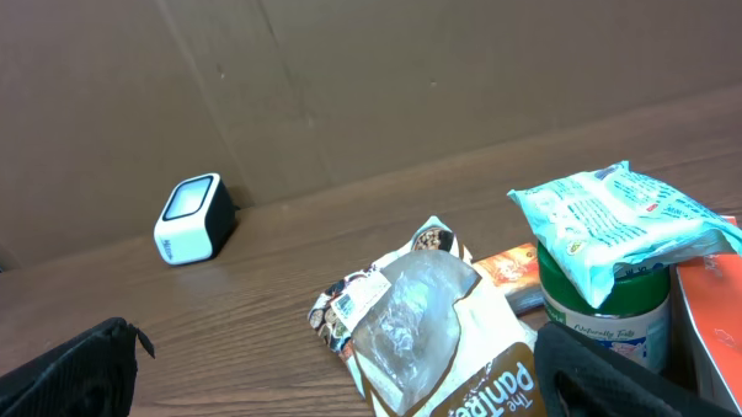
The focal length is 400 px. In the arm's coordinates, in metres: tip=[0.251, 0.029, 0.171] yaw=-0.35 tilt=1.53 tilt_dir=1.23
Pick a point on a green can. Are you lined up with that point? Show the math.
Green can: pixel (639, 297)
Where the gripper would land if it went straight down: below the image
Offset right in the image ≈ 0.115 m
Offset up in the image ≈ 0.078 m
Image right, in the arm's axes = (cos(yaw), sin(yaw)) = (cos(-0.35), sin(-0.35)) = (0.939, -0.343)
Image up, in the arm's axes = (-sin(yaw), cos(yaw)) = (0.343, 0.939)
Move = offset right * image right + offset up * image up = 0.115 * (0.939, -0.343) + 0.078 * (0.343, 0.939) = (0.135, 0.034) m
Goal = tip + move = (0.251, 0.029) + (0.135, 0.034) = (0.386, 0.063) m
Distance to move = sqrt(0.135^2 + 0.034^2) = 0.139 m
Lined up (within 0.02 m)? 0.139 >= 0.02, so no
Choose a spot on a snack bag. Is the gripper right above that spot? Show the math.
Snack bag: pixel (439, 325)
Where the gripper would land if it went straight down: below the image
Offset right in the image ≈ 0.020 m
Offset up in the image ≈ 0.126 m
Image right, in the arm's axes = (cos(yaw), sin(yaw)) = (cos(-0.35), sin(-0.35)) = (0.939, -0.343)
Image up, in the arm's axes = (-sin(yaw), cos(yaw)) = (0.343, 0.939)
Move = offset right * image right + offset up * image up = 0.020 * (0.939, -0.343) + 0.126 * (0.343, 0.939) = (0.062, 0.111) m
Goal = tip + move = (0.251, 0.029) + (0.062, 0.111) = (0.313, 0.140) m
Distance to move = sqrt(0.062^2 + 0.111^2) = 0.127 m
Lined up (within 0.02 m)? 0.127 >= 0.02, so no
